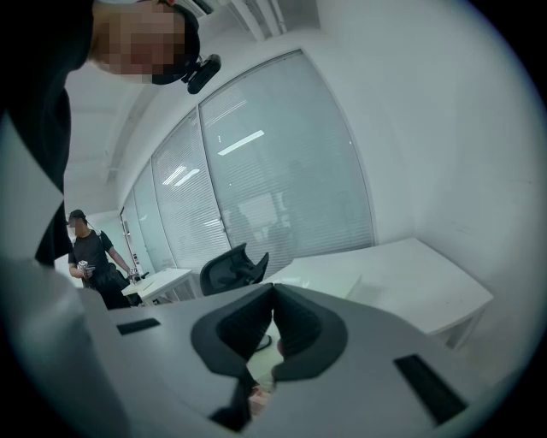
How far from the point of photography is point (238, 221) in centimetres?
99.0

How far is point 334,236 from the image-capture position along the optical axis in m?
0.783

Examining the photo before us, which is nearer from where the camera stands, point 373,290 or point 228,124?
point 373,290

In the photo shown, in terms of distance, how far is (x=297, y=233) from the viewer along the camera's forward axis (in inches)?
33.74

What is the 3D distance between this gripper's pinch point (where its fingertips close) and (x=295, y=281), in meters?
0.563

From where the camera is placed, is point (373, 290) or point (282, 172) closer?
point (373, 290)

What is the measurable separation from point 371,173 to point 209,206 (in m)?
1.229

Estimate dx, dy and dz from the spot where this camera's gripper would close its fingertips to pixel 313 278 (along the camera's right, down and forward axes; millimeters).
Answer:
(196, 229, 483)

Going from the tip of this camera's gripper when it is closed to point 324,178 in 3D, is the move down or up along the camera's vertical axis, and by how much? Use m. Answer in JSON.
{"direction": "up", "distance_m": 0.316}

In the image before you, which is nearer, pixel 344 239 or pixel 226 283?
pixel 226 283

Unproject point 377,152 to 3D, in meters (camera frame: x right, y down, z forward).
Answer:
(0.614, -0.411, 0.596)

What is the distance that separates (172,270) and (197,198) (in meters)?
1.039

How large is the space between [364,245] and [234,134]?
123.5cm

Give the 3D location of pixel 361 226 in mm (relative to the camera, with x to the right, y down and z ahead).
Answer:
(545, 32, 715)

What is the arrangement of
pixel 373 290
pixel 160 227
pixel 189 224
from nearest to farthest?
pixel 373 290 → pixel 189 224 → pixel 160 227

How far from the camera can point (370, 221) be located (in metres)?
0.693

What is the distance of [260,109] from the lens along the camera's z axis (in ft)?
2.546

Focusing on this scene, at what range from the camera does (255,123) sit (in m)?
0.808

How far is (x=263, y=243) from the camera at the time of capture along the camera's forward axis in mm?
954

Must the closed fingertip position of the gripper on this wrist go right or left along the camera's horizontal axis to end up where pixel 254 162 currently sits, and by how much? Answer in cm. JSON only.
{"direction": "left", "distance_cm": 14.0}

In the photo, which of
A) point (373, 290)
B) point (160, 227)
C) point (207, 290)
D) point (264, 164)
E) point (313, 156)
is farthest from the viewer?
point (160, 227)

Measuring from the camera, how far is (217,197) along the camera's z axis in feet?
3.340

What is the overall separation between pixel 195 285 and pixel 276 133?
1680 mm

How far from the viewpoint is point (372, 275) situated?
45.7cm

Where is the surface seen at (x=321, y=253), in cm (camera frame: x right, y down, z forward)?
(31.8, 22.0, 82.8)

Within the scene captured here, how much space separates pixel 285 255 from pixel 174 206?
4.300 feet

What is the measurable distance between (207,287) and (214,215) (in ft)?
2.302
